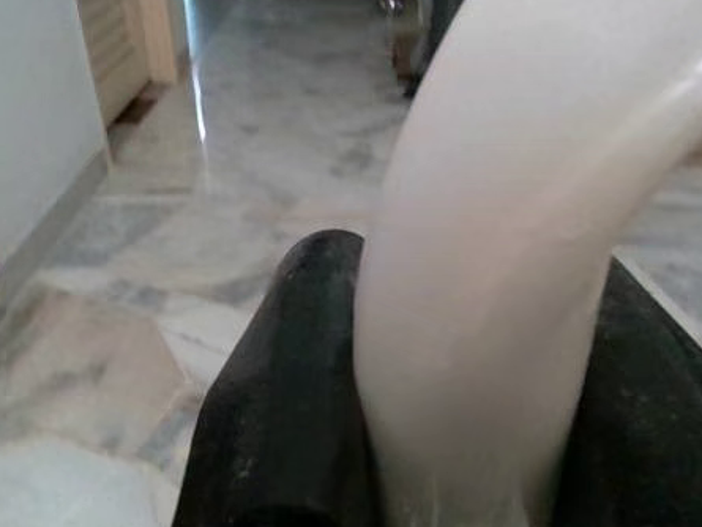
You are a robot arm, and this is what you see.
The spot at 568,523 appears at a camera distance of 0.06 m.
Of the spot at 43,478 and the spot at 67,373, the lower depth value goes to the spot at 43,478.
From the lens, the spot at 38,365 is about 1.09 m away.
